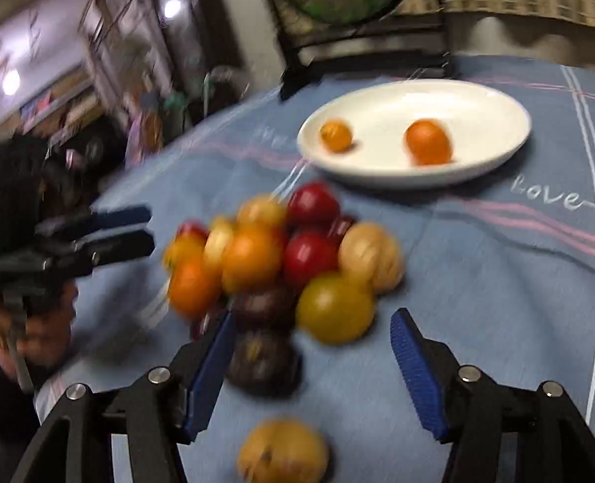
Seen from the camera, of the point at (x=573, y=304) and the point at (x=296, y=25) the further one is the point at (x=296, y=25).
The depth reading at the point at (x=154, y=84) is 200.1 cm.
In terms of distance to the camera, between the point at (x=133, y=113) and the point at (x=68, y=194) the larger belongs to the point at (x=133, y=113).
